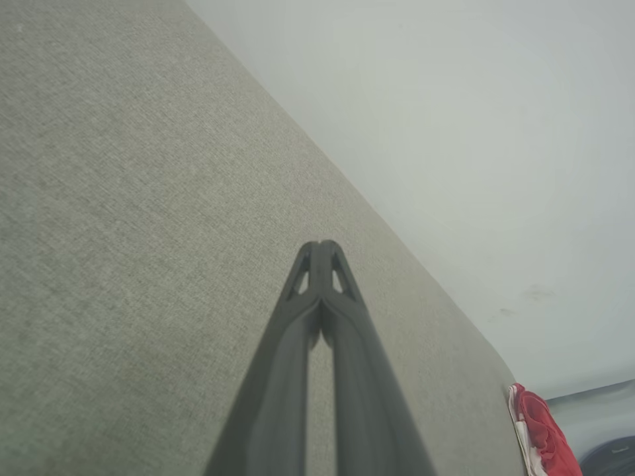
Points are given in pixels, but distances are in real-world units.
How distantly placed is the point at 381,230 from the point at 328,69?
13.04 inches

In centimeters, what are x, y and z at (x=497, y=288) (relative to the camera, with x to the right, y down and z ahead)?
(46.3, 13.0, 80.4)

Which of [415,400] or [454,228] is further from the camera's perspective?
[454,228]

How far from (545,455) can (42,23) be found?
73.4 centimetres

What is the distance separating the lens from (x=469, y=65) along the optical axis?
0.519m

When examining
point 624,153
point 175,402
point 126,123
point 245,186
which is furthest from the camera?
point 624,153

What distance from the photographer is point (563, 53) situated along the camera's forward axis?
1.580 ft

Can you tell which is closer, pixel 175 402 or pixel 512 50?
pixel 175 402

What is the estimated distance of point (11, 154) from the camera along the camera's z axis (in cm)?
15.2

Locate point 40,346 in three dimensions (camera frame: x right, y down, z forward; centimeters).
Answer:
(-11.4, 4.5, 13.4)

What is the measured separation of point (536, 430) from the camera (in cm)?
47.1

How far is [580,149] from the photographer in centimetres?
56.4

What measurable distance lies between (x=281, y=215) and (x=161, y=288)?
0.124 m

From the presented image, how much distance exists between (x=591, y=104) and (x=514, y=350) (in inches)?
28.14

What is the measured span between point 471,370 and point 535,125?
45.1 cm

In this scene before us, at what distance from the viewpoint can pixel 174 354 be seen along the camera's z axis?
169mm

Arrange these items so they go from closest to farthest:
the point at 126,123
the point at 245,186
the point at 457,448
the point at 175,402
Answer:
the point at 175,402
the point at 126,123
the point at 245,186
the point at 457,448

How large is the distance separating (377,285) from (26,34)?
334 mm

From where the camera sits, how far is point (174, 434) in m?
0.155

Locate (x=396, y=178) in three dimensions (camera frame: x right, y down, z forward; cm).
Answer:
(16.8, -12.6, 67.0)

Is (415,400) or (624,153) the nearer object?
(415,400)

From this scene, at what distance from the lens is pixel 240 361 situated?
19.2 centimetres

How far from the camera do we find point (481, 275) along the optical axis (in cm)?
78.7
